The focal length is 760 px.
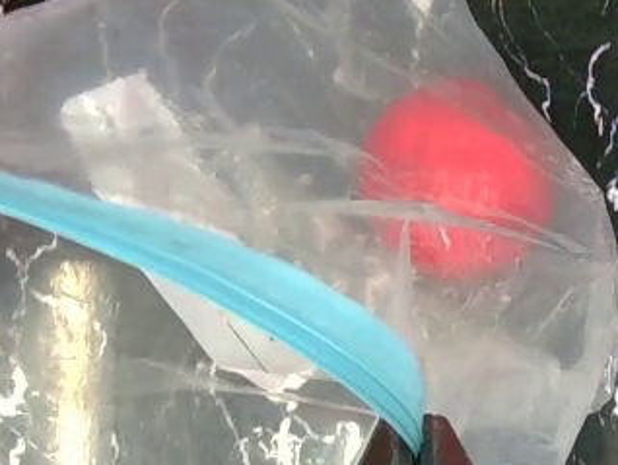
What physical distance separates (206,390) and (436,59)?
0.589ft

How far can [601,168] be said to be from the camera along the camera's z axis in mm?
341

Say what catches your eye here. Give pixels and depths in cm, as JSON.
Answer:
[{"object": "red apple", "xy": [453, 174], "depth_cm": 33.5}]

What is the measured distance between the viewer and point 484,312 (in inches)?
12.98

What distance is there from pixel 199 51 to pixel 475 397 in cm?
19.0

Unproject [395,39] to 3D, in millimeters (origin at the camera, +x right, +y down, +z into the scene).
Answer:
(39, -83, 344)

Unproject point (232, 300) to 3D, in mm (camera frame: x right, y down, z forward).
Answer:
(-13, 12, 130)

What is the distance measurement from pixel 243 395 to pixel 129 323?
0.060 m

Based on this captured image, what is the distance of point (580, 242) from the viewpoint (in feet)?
1.107

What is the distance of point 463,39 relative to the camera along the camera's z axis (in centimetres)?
34.4

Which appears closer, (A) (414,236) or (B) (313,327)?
(B) (313,327)

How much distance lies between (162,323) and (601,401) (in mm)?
206

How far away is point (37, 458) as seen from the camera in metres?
0.352

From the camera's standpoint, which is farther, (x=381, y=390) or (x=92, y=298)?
(x=92, y=298)

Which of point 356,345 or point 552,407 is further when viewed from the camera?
point 552,407

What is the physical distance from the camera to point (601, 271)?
1.110ft

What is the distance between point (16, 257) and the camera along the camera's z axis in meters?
0.356

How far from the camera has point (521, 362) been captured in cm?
33.0
